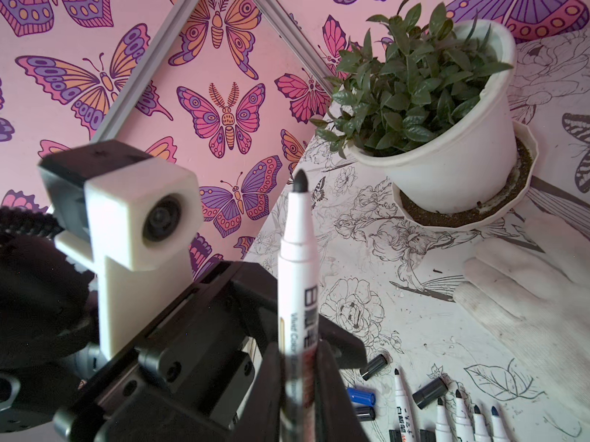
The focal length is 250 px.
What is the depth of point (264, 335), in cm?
14.7
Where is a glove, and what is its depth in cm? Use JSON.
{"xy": [569, 316], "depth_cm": 21.1}
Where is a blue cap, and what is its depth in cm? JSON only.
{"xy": [365, 398], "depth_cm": 29.4}
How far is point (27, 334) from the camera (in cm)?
12.1
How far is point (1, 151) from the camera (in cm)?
45.7
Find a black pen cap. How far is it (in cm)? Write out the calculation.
Pixel: (434, 390)
Opposite edges: (416, 403), (444, 383)
Apparent span = √((444 - 416)² + (403 - 383)²) = 34 px
True span ≈ 3.5 cm
Depth = focal length · true span / apparent span = 250 · 3.5 / 34 = 25.7 cm
